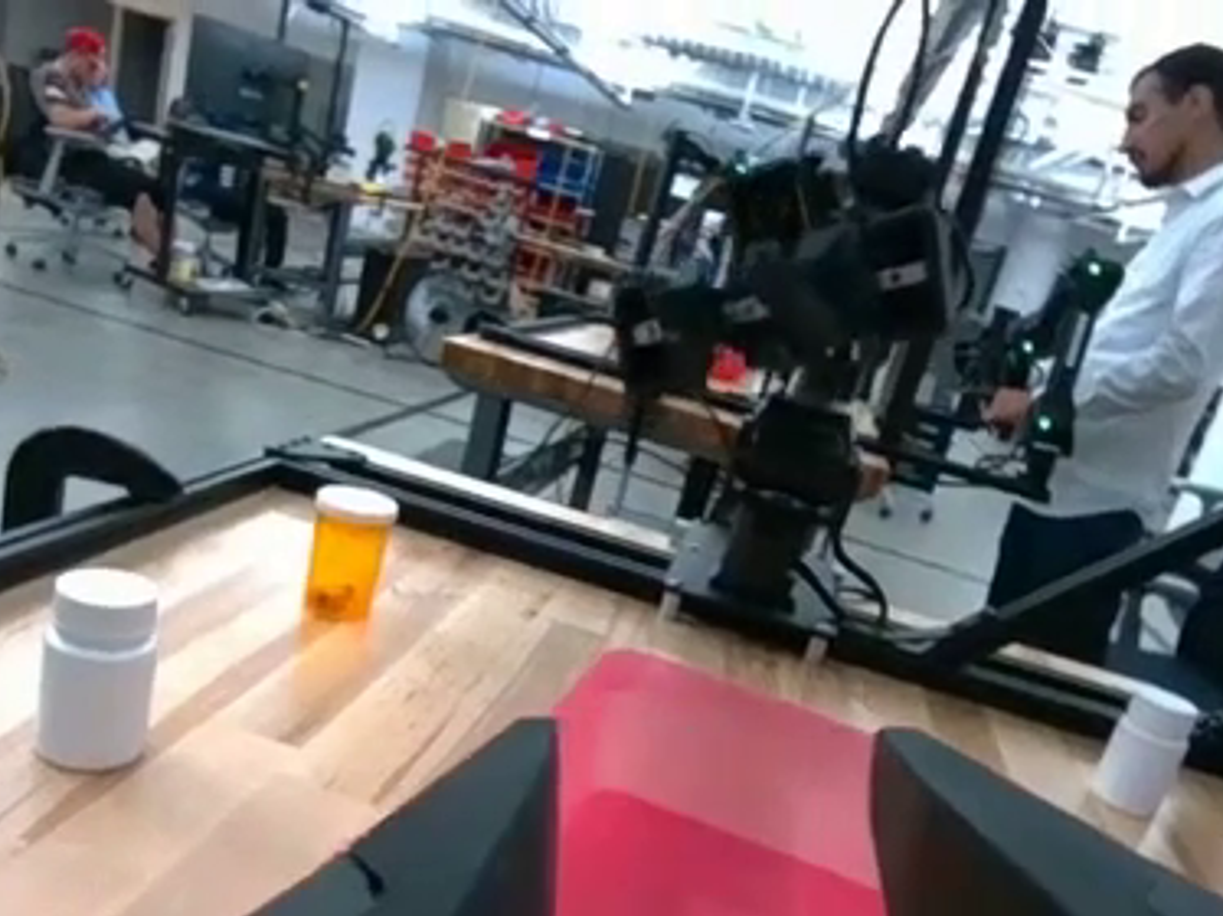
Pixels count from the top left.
Before I go further, how long is the white bottle near (99, 633) (cm)? No need to be exact. ~8 cm
